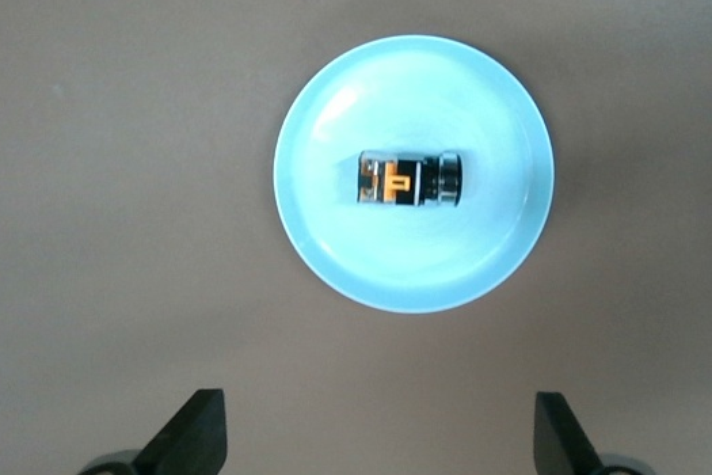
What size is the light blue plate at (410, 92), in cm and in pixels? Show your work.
Real size ≈ 18.5 cm
Edge pixels: (274, 174), (554, 174)
Size in the image = 554 - 274 = 280 px
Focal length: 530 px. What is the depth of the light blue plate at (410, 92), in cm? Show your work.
Distance from the camera = focal length × real size / size in the image = 530 × 18.5 / 280 = 35.0 cm
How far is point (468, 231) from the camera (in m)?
0.373
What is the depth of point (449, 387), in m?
0.408
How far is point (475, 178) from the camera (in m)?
0.363
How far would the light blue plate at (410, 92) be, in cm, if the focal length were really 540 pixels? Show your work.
Distance from the camera = focal length × real size / size in the image = 540 × 18.5 / 280 = 35.7 cm
